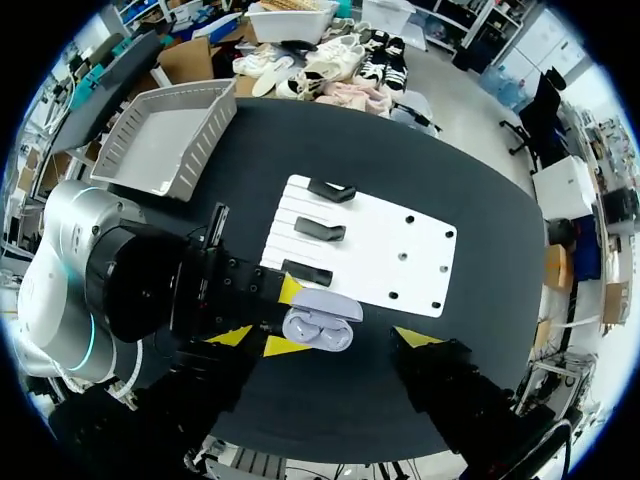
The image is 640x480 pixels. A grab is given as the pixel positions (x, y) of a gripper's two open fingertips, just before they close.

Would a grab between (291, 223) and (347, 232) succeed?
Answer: Yes

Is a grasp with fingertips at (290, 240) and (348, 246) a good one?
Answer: No

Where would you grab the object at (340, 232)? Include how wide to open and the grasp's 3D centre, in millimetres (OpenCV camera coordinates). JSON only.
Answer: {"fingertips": [[314, 247], [322, 219]], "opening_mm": 42, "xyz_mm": [-8, -26, 299]}

